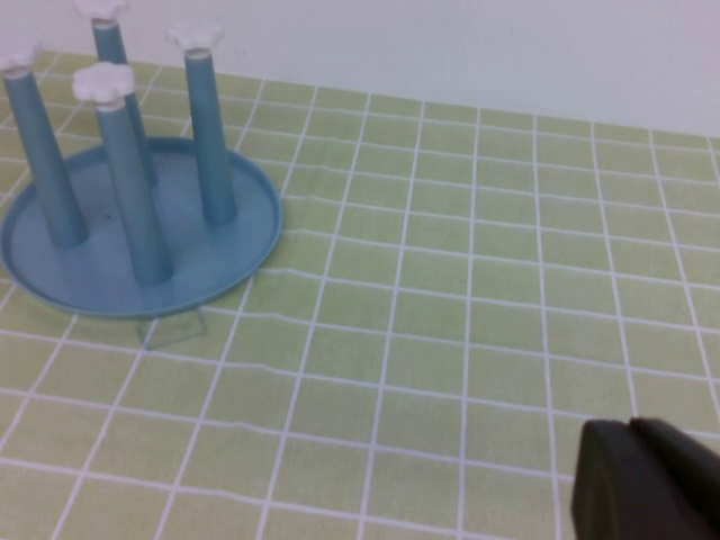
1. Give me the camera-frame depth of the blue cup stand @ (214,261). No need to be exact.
46 centimeters
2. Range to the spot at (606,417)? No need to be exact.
39 centimeters
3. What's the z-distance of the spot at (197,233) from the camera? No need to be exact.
48 centimeters
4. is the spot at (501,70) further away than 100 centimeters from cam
nope
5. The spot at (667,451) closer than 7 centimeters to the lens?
nope
